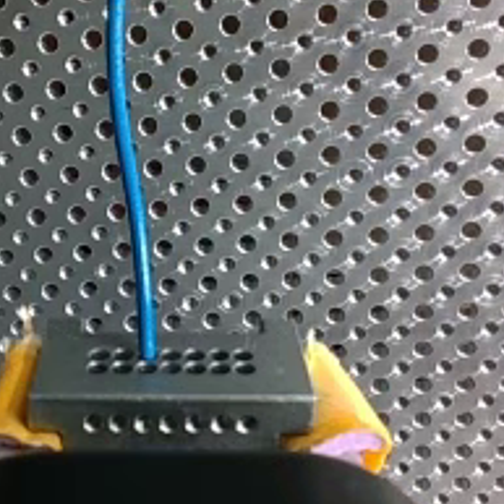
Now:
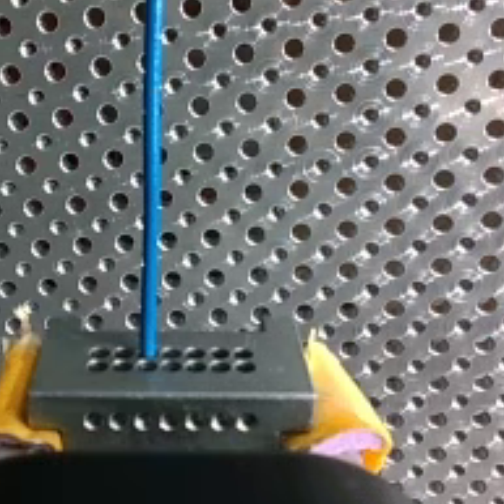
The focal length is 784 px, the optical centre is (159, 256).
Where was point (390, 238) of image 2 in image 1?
[420, 244]
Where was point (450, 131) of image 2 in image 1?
[479, 142]
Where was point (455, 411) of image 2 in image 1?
[482, 410]
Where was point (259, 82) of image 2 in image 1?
[292, 95]
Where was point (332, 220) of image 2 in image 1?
[364, 227]
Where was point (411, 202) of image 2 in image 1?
[440, 210]
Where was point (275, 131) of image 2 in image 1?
[309, 142]
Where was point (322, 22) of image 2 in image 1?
[356, 38]
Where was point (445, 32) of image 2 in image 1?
[475, 48]
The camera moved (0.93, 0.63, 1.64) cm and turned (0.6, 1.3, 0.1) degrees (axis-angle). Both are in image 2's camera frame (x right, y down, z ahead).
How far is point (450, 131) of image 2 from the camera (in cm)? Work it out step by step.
Same point in image 1: (479, 142)
Lens distortion: small
Without the rotation = (479, 142) rotated by (-0.6, -1.3, -0.1) degrees = (458, 151)
Disparity in y = 151 - 131 = 20 px
Pixels from centre = 151 - 256 = -105 px
Depth = (focal length * move down - pixels from centre * move ahead) / disparity = (784 * 0.63 - (-105) * 1.64) / 20 = (493.92 - (-172.2)) / 20 = 666.12 / 20 = 33.3 cm
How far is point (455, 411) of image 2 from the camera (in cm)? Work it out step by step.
Same point in image 1: (482, 410)
Lens distortion: small
Without the rotation = (482, 410) rotated by (-0.6, -1.3, -0.1) degrees = (462, 417)
Disparity in x = 462 - 455 = 7 px, too small to triangulate
Depth: about 37.6 cm
